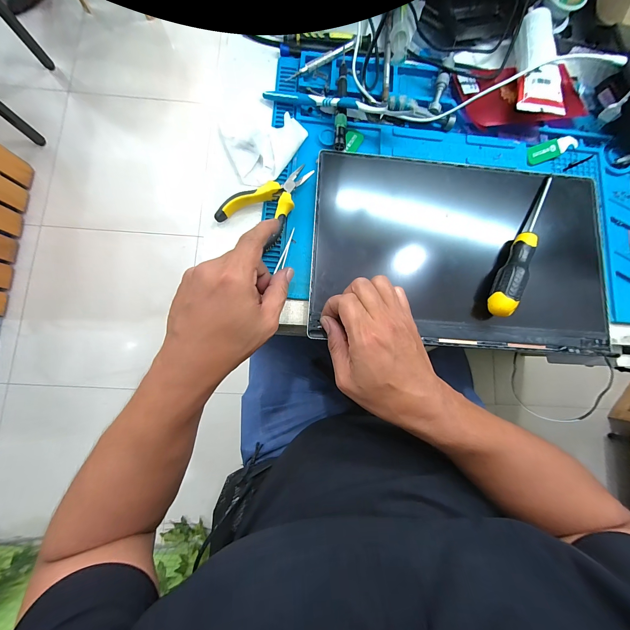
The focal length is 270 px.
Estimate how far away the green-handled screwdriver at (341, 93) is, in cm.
32.7
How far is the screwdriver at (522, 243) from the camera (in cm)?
29.9
